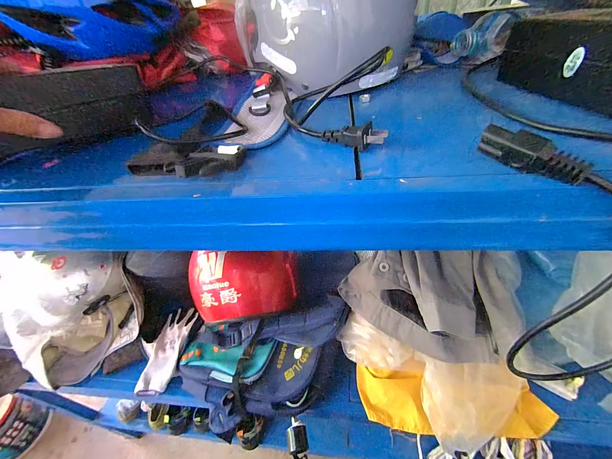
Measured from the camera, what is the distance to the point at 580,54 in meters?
0.25

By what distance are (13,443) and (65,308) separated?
1.01 m

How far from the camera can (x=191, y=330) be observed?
0.67 meters

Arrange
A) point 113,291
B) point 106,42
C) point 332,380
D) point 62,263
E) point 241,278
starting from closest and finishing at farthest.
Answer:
point 106,42 < point 241,278 < point 62,263 < point 113,291 < point 332,380

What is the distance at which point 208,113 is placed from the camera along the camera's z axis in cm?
31.4

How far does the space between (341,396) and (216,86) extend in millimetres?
950

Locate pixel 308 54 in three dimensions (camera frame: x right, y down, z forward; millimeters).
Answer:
(3, -224, 341)

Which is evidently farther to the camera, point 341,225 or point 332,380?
point 332,380

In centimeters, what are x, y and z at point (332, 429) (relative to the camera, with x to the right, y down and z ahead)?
(8.5, 63.1, 84.5)

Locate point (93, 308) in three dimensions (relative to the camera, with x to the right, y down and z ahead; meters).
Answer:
(-0.544, 0.204, 0.693)

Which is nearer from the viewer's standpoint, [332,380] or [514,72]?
[514,72]

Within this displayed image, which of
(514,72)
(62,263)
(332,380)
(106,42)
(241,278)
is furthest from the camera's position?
(332,380)

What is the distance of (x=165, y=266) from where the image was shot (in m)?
0.70

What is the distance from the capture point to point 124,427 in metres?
0.96

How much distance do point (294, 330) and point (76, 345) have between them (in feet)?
1.73

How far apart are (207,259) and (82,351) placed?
0.43m

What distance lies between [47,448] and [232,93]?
5.515ft

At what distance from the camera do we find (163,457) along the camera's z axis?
1.16 meters

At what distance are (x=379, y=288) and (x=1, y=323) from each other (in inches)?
34.26

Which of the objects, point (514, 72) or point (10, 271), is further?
point (10, 271)

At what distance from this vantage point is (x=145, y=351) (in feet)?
2.08

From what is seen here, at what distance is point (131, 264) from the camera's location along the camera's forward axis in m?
0.66

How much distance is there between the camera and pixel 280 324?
1.932ft
